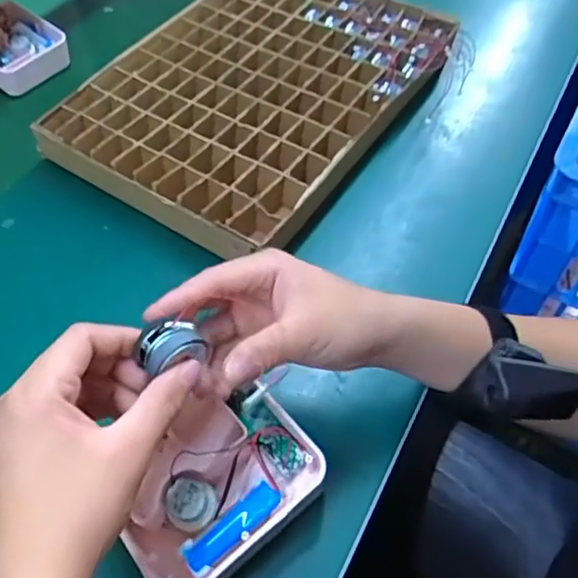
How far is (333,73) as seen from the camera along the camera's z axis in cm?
61.6

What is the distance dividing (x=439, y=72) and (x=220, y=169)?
0.273m

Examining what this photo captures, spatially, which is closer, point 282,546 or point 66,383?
point 66,383

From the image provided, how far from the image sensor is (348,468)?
16.92 inches

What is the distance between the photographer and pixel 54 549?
0.237 meters

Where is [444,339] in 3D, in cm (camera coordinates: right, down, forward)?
(9.7, 3.1, 39.0)

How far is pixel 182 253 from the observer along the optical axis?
0.574 metres

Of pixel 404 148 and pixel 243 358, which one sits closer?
pixel 243 358

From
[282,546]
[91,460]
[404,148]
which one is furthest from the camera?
[404,148]

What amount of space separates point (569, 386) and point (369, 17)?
48.9cm

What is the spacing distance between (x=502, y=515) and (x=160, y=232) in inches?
16.01

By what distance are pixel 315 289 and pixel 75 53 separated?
3.123 ft

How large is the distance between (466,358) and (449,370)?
0.042ft

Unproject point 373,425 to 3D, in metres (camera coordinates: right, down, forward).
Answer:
(0.061, 0.101, 0.456)

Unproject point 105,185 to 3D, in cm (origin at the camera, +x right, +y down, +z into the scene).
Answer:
(-17.9, -10.1, 54.5)

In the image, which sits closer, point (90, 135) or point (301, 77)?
point (90, 135)

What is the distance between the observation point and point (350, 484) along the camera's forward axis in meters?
0.423

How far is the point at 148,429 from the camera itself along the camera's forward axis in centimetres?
27.5

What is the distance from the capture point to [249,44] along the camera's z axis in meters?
0.643

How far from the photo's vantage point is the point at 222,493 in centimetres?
39.4

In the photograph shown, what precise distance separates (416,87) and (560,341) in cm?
31.8

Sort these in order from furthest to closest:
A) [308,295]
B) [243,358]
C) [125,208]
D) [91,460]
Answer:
[125,208] > [308,295] > [243,358] > [91,460]

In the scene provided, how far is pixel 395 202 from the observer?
0.574m
